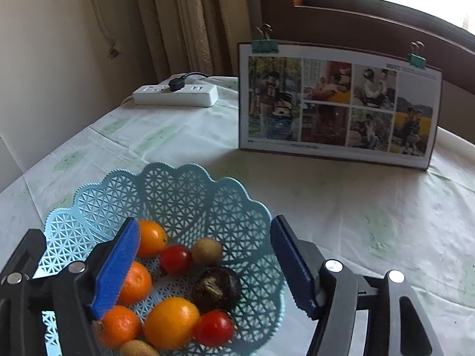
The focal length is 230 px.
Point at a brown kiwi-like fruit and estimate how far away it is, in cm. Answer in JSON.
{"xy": [208, 253], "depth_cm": 17.4}
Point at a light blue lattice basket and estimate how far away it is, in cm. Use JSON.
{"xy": [193, 206], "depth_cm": 22.1}
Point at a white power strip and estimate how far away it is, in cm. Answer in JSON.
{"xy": [193, 94], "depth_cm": 43.5}
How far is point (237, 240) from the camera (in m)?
0.186
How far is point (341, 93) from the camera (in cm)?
24.3
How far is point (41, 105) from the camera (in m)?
0.576
